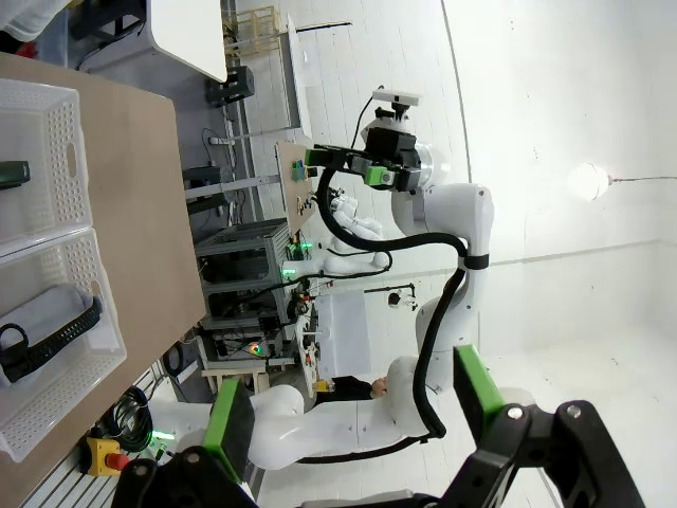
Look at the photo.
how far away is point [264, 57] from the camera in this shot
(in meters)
3.51
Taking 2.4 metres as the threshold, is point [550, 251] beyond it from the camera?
yes
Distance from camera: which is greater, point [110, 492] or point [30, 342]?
point [110, 492]
